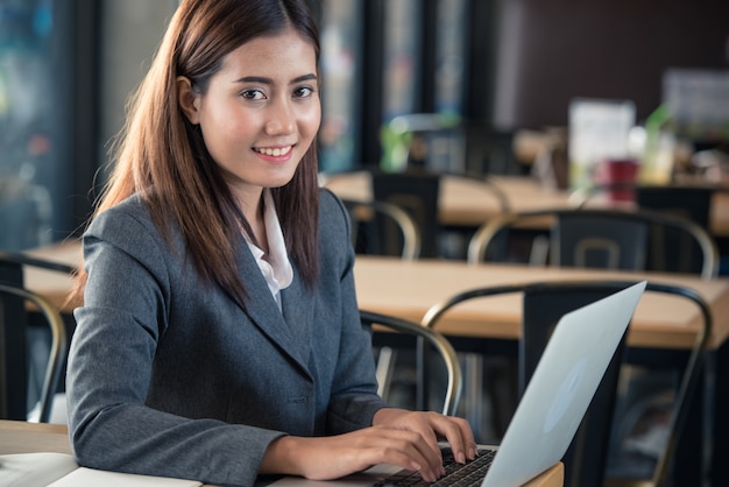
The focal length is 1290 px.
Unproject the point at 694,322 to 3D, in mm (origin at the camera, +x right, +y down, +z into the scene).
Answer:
(597, 142, 2334)

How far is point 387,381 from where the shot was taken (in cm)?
264

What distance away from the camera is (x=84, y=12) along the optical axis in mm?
3715

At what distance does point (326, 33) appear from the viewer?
21.8 ft

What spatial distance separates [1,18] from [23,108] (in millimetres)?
260

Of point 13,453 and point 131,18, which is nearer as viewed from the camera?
point 13,453

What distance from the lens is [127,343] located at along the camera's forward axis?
1353 mm

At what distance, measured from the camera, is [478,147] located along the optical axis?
6.31 meters

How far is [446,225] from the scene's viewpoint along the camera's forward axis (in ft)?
13.7

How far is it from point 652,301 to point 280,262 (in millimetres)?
1132

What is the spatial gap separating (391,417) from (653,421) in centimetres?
244

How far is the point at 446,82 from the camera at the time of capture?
1002cm

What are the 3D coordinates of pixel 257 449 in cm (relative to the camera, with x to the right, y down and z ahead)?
(-11, 20, 128)

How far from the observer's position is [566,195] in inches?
183

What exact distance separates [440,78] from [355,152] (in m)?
2.36

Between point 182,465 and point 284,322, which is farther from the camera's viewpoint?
point 284,322

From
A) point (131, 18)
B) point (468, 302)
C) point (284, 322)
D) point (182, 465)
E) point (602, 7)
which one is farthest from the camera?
point (602, 7)

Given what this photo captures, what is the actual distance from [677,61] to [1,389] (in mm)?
7084

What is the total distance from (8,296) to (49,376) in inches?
10.7

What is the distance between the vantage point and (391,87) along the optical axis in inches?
324

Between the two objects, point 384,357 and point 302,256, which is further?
point 384,357

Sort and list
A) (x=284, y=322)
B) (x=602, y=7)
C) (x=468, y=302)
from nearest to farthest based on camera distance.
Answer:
(x=284, y=322), (x=468, y=302), (x=602, y=7)

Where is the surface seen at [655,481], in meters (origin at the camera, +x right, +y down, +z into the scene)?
(0.51, 0.42, 2.27)
